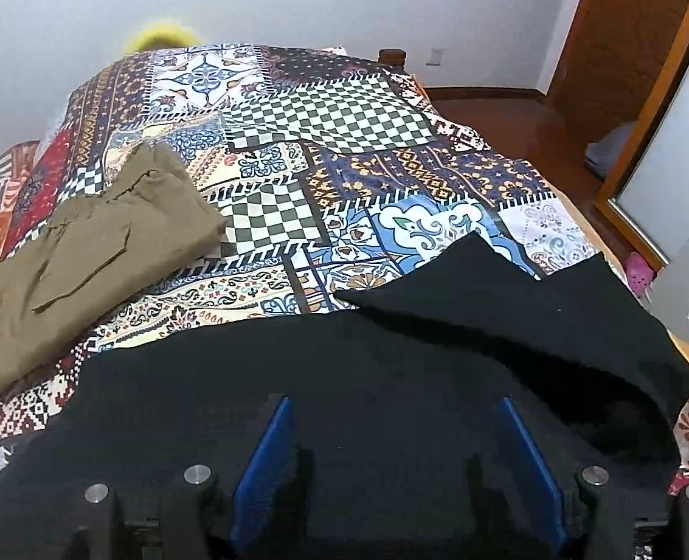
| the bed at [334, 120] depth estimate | 49 centimetres. |
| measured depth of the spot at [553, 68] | 175 centimetres. |
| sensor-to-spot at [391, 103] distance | 50 centimetres. |
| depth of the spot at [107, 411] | 17 centimetres. |
